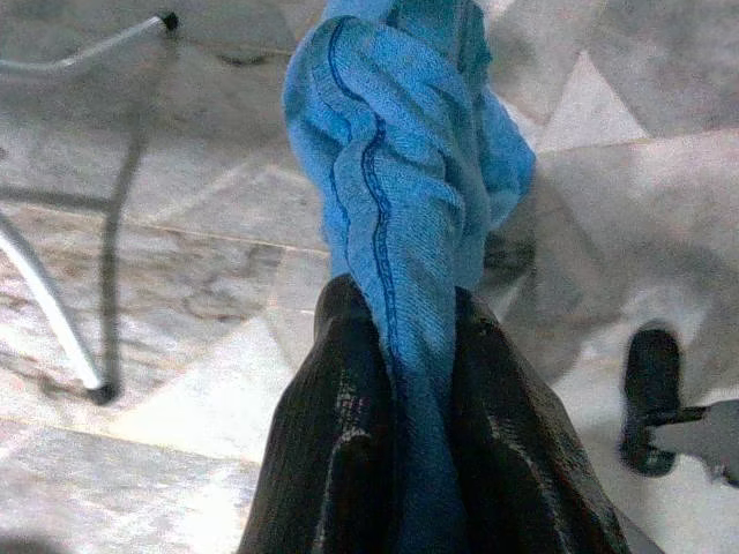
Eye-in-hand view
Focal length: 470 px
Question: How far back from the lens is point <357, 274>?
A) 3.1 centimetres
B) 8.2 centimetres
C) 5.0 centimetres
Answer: B) 8.2 centimetres

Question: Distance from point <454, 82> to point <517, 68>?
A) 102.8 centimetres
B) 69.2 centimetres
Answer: B) 69.2 centimetres

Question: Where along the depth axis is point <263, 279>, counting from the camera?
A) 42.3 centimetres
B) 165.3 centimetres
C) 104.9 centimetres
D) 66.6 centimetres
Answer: D) 66.6 centimetres

